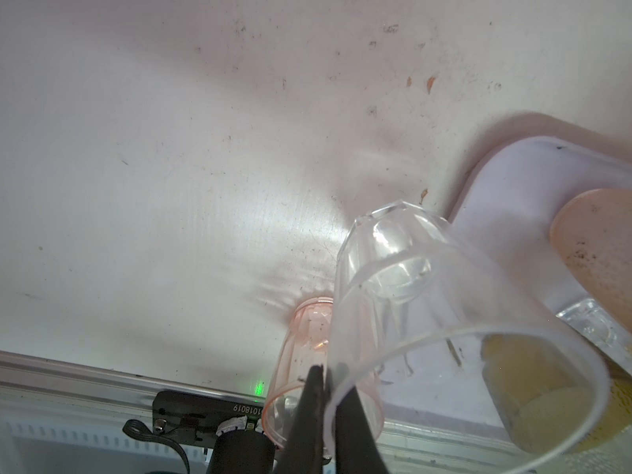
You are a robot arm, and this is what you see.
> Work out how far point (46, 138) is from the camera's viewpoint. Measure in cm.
17.2 centimetres
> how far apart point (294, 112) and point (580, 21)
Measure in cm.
16.0 centimetres
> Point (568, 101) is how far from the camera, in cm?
15.0 centimetres
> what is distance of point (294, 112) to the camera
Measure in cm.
15.9 centimetres
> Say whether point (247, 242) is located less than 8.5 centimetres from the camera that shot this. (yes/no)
No
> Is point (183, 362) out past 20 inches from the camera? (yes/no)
No
